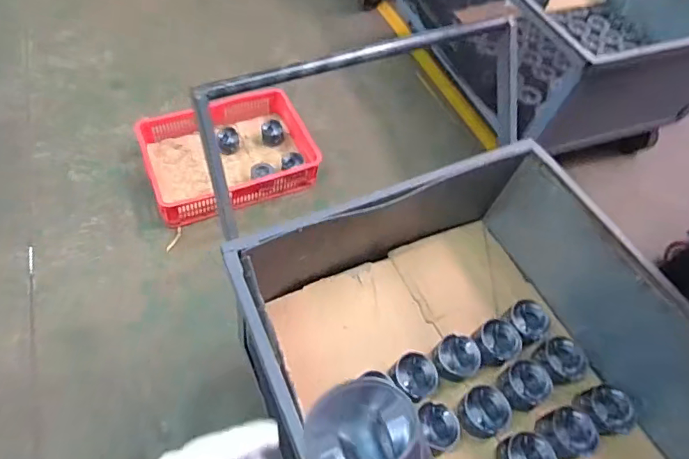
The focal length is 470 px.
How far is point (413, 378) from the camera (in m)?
0.967
